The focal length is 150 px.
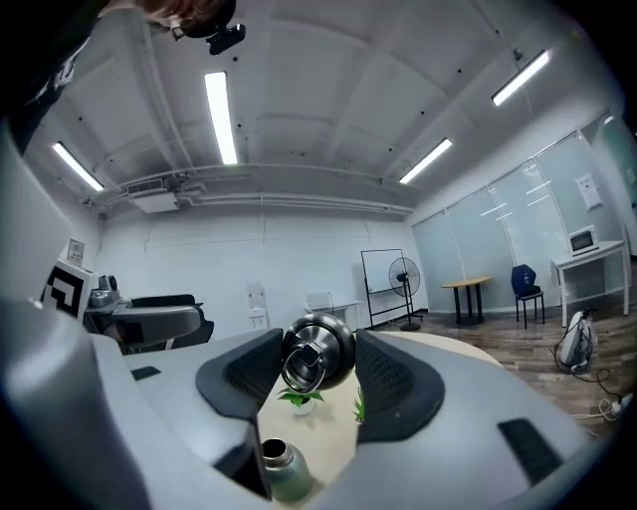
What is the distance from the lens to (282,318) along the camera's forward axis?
2.485 metres

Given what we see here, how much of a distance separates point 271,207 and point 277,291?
5.562 feet

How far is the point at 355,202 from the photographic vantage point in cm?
292.4

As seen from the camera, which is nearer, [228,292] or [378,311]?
[228,292]

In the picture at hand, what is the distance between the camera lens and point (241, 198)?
2324 millimetres

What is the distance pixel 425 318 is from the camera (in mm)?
2834

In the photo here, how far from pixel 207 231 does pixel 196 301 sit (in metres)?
1.293

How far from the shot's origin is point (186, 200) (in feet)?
7.328

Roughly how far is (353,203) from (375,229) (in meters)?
0.989

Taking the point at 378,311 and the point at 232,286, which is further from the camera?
the point at 378,311

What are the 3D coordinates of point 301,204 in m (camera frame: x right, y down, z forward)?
(-0.368, -0.994, 2.749)

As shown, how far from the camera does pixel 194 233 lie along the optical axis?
2.362 metres

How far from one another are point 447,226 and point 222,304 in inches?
187.28

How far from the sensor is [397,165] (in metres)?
2.977

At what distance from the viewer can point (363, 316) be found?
2.952 meters

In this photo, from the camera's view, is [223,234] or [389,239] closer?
[223,234]

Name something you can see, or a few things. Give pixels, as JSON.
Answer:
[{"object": "lid", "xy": [317, 354]}]

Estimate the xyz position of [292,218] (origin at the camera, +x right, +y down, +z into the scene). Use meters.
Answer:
(-0.587, -0.796, 3.028)
